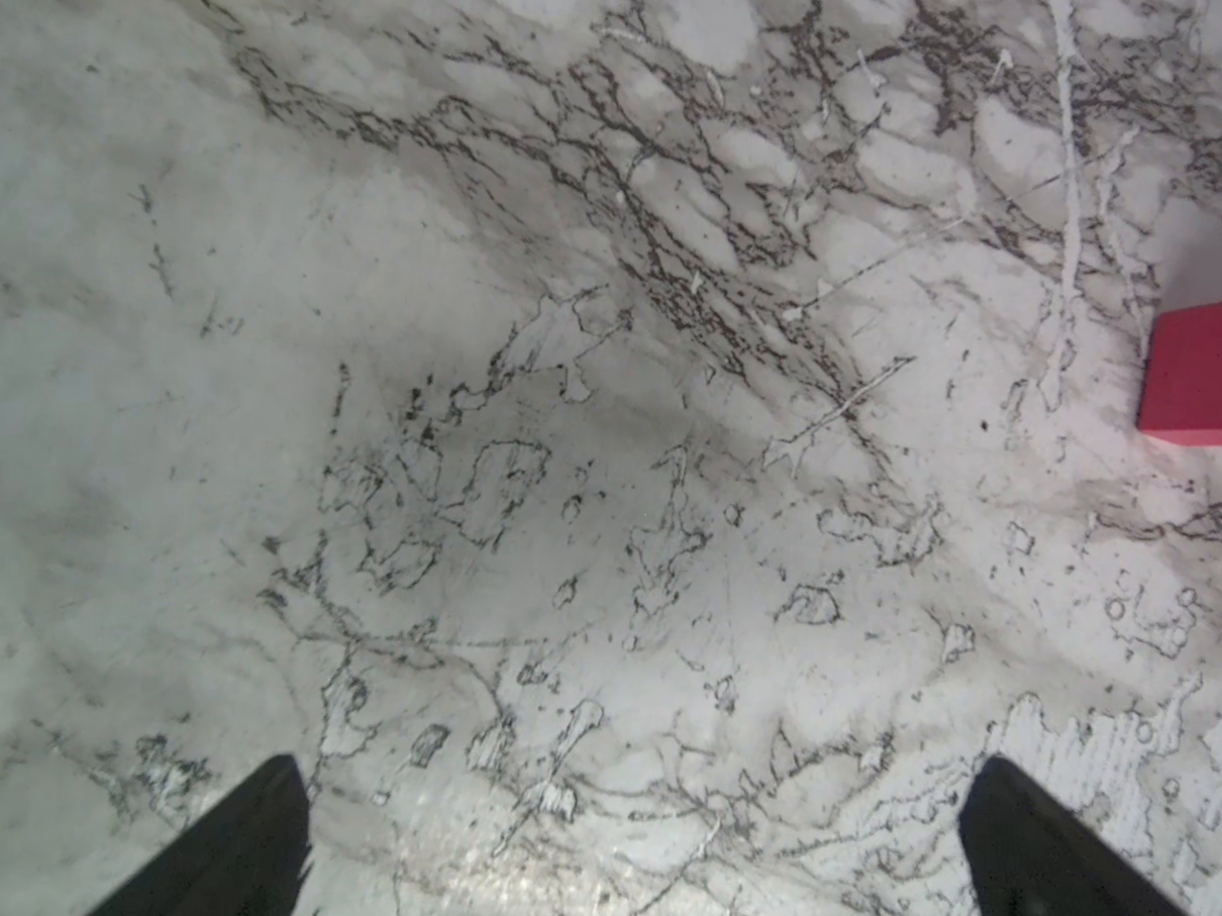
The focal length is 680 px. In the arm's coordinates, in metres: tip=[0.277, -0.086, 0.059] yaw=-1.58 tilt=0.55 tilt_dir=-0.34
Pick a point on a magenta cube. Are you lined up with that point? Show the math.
Magenta cube: pixel (1215, 345)
Where the gripper would land: (578, 671)
Offset right in the picture: about 0.151 m
Offset up in the picture: about 0.068 m
Picture right, in the arm's axes = (cos(yaw), sin(yaw)) = (cos(-1.58), sin(-1.58)) = (-0.009, -1.000)
Picture up, in the arm's axes = (-sin(yaw), cos(yaw)) = (1.000, -0.009)
Move = offset right * picture right + offset up * picture up = 0.151 * (-0.009, -1.000) + 0.068 * (1.000, -0.009) = (0.067, -0.152) m
Target = tip + move = (0.277, -0.086) + (0.067, -0.152) = (0.344, -0.238) m
Distance to move = sqrt(0.067^2 + (-0.152)^2) = 0.166 m
Lined up (within 0.02 m)? 0.166 >= 0.02, so no
